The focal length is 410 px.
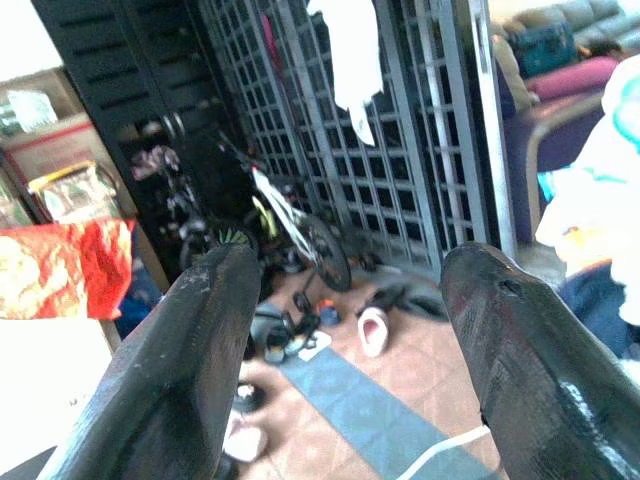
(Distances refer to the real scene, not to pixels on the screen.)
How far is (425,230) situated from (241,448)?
36.32 inches

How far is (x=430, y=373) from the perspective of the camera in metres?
1.180

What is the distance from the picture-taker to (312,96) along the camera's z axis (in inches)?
68.20

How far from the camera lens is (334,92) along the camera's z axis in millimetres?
1623

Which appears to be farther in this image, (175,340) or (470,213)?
(470,213)

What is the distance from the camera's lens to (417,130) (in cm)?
133.8

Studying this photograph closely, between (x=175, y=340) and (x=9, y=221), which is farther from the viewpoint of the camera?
(x=9, y=221)

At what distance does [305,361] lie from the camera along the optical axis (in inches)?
55.51

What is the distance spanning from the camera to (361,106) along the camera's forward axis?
4.788 feet

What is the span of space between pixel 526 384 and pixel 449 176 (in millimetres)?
1357

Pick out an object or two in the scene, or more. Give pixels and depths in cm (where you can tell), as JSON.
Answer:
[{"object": "dark metal grille gate", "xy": [400, 130], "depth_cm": 139.7}, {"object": "purple sofa", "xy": [566, 142]}, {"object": "red bag", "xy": [60, 269], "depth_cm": 157.7}, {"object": "bicycle", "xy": [286, 225]}]

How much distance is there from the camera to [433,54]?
1196 mm

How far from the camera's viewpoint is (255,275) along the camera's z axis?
0.315 feet

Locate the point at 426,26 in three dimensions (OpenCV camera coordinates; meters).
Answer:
(0.289, -0.607, 1.164)

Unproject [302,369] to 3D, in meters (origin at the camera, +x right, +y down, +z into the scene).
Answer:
(-0.078, 0.446, 1.378)

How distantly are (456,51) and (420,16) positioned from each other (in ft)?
0.546

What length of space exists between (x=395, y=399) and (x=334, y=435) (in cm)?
19.6

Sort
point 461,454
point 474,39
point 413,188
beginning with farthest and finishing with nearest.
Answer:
point 413,188 → point 474,39 → point 461,454
